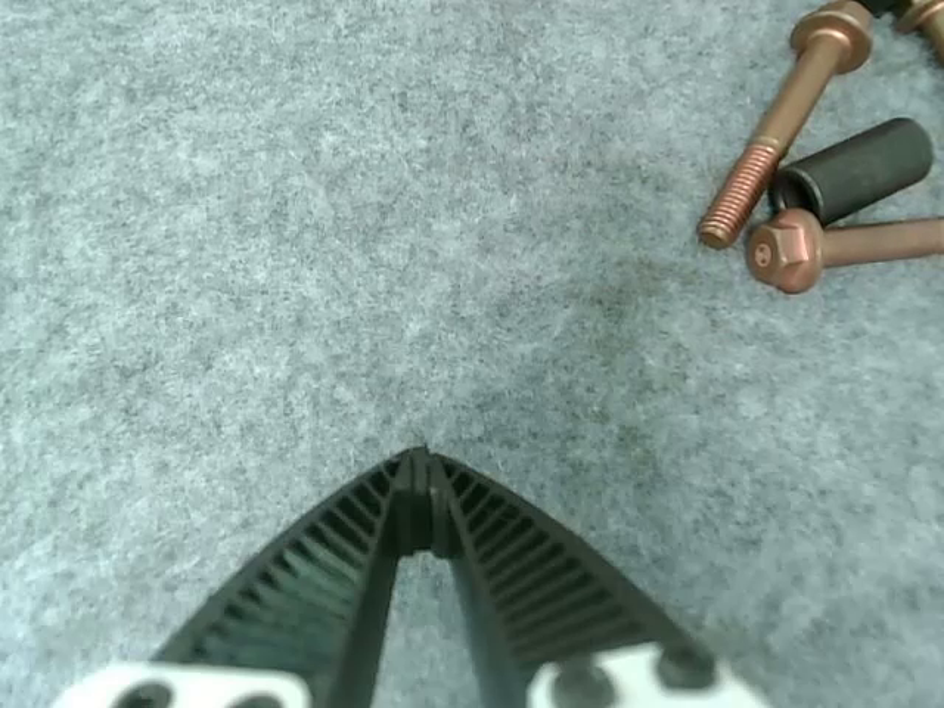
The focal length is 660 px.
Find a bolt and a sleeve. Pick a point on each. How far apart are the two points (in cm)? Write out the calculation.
Bolt: at (781, 127), depth ≈ 17.4 cm
Sleeve: at (856, 171), depth ≈ 16.2 cm
Offset across the image ≈ 1.9 cm
Depth offset = 17.4 - 16.2 = 1.2 cm
Total distance = √(offset across the image² + depth offset²) = √(1.9² + 1.2²) = 2.2 cm
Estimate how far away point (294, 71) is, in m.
0.185
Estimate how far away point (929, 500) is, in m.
0.156
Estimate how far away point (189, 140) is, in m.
0.178
